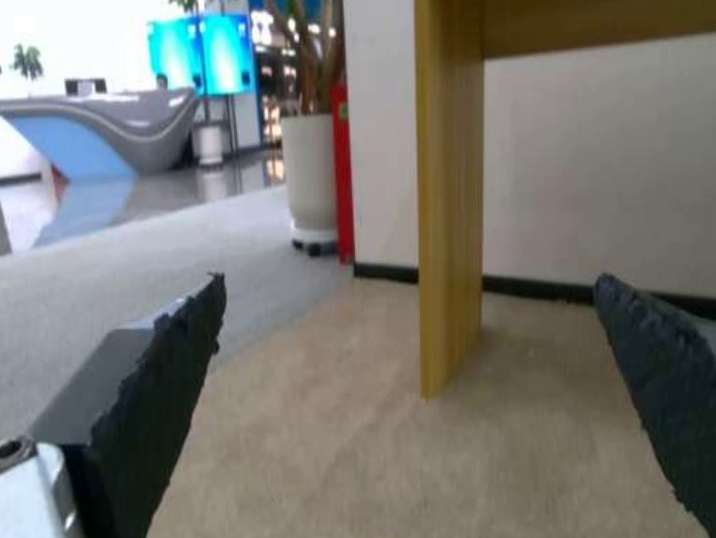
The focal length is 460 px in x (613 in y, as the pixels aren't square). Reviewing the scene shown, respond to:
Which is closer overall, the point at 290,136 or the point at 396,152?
the point at 396,152

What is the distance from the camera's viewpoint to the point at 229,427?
96.2cm

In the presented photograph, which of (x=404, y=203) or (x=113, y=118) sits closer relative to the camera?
(x=404, y=203)

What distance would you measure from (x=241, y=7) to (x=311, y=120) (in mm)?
4685

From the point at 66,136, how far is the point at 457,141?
15.890 feet

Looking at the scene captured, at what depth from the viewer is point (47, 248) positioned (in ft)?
8.522

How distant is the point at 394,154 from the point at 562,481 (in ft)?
3.521

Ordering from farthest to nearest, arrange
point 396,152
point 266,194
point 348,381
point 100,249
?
point 266,194 → point 100,249 → point 396,152 → point 348,381

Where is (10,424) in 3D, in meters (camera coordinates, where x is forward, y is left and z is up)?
(1.059, 0.803, -0.271)

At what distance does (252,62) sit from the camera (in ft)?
20.152

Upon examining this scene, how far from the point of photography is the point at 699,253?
1.201 m

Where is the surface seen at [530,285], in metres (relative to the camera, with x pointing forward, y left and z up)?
(1.439, -0.562, -0.040)

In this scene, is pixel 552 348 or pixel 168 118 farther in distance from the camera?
pixel 168 118

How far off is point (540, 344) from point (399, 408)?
1.463ft

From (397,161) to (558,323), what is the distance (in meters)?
0.686

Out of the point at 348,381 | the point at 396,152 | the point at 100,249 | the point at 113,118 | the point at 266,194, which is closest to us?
the point at 348,381

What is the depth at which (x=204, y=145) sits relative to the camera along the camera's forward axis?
5492 mm

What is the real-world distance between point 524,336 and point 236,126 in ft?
18.235

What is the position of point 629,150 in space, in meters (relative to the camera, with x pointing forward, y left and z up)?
(1.261, -0.777, 0.253)

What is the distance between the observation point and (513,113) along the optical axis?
1.409 m

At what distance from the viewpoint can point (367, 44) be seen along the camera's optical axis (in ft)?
5.250

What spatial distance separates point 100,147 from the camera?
15.663 ft

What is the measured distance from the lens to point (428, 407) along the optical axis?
0.955 metres
